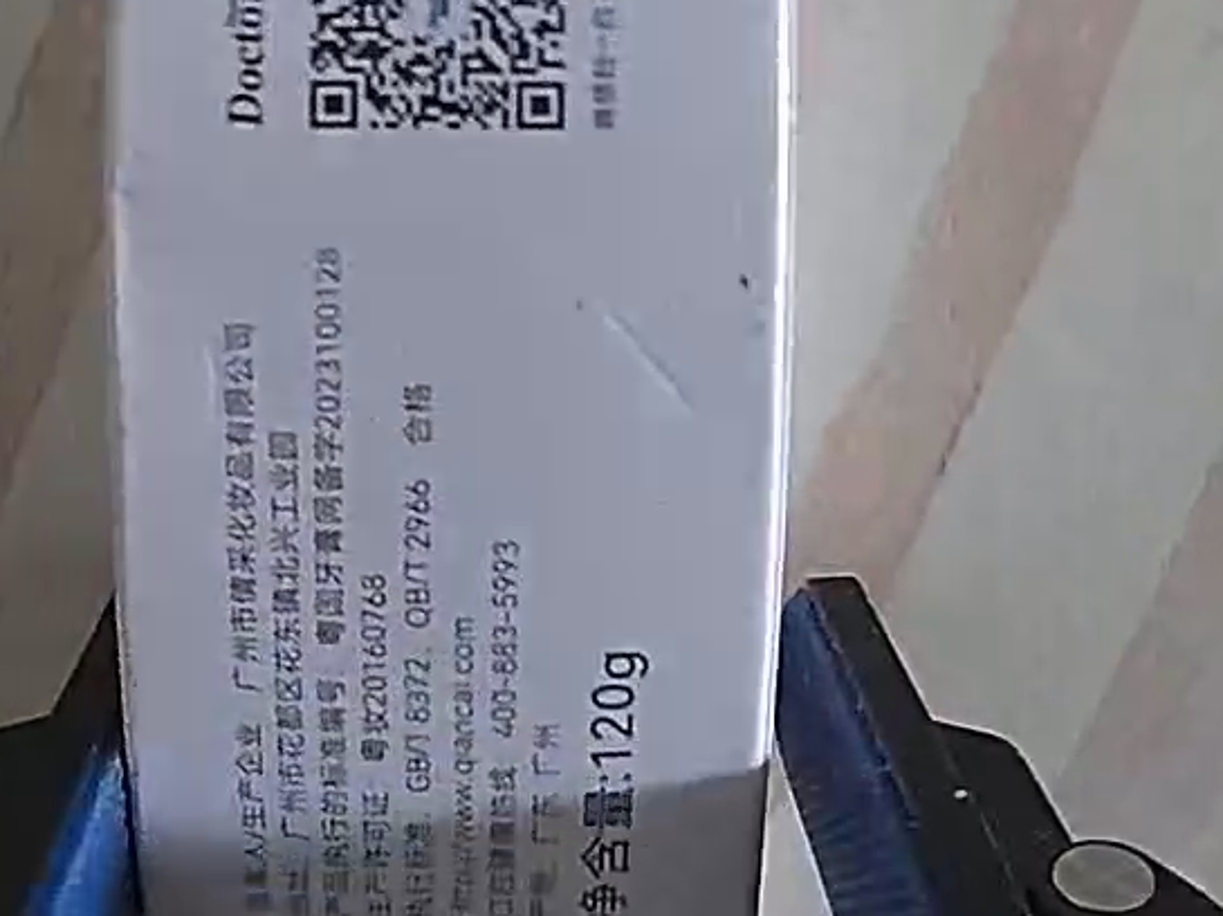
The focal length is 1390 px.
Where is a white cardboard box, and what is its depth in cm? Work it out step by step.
Position in the image: (452, 1)
Opposite edges: (120, 440), (784, 440)
Apparent size = 784 - 120 = 664 px
True size ~ 4.3 cm
Distance from the camera = focal length * true size / apparent size = 1390 * 4.3 / 664 = 9.0 cm
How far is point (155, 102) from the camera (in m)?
0.088
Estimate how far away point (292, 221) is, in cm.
8.7
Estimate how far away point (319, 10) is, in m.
0.087
